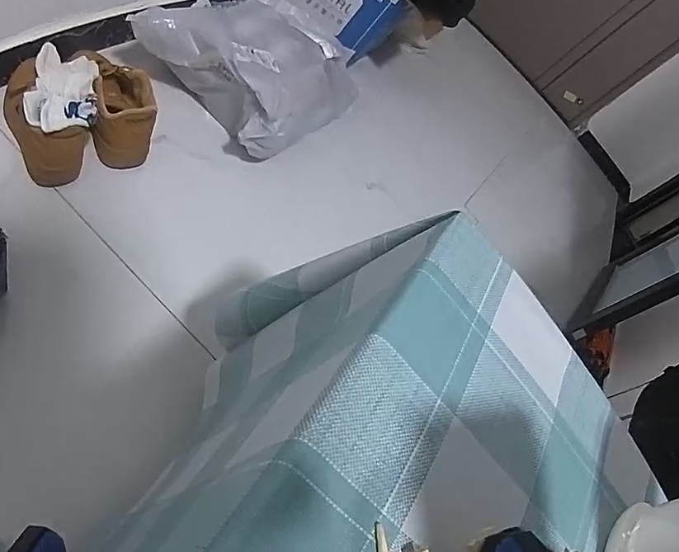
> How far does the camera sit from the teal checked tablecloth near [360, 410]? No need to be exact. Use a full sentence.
The distance between the lens and the teal checked tablecloth near [360, 410] is 9 inches.
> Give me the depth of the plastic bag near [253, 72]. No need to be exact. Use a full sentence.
In this image, the depth of the plastic bag near [253, 72] is roughly 31 inches.
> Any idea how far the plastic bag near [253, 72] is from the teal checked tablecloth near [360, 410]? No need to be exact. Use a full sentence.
As the crow flies, the plastic bag near [253, 72] to the teal checked tablecloth near [360, 410] is 27 inches.
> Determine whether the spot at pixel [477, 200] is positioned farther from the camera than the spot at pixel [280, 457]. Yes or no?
yes
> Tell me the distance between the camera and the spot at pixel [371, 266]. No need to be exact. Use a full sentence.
Looking through the camera, the spot at pixel [371, 266] is about 15 inches away.
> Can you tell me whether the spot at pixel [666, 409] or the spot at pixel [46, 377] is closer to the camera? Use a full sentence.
Checking the spot at pixel [666, 409] against the spot at pixel [46, 377], the one with less depth is the spot at pixel [46, 377].
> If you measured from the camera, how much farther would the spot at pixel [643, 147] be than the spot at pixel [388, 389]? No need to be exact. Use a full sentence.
The depth of the spot at pixel [643, 147] minus the depth of the spot at pixel [388, 389] comes out to 73 inches.
